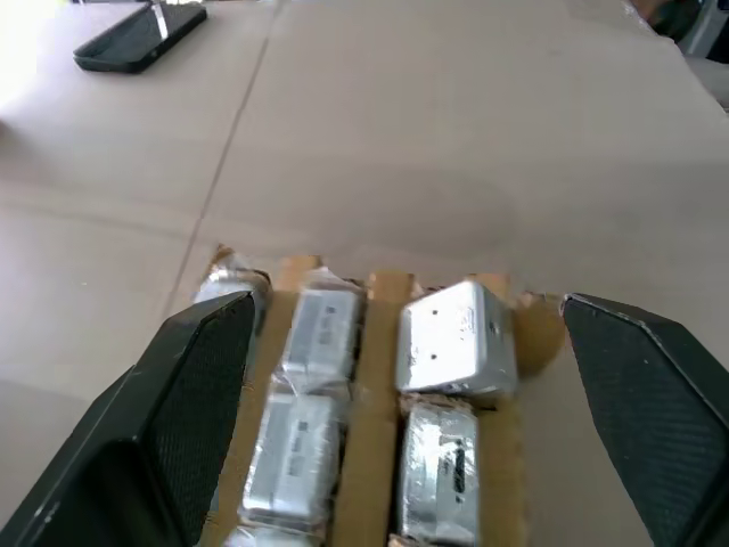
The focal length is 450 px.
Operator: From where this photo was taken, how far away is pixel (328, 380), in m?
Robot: Roughly 0.161 meters.
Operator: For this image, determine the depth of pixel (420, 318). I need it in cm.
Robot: Roughly 17.0 centimeters.
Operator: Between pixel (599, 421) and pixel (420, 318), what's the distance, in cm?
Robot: Roughly 8.9 centimeters.
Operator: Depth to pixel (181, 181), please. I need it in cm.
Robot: Roughly 30.9 centimeters.
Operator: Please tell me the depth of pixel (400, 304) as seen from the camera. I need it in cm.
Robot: Roughly 18.5 centimeters.
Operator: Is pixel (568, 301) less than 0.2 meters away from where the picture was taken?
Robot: Yes.
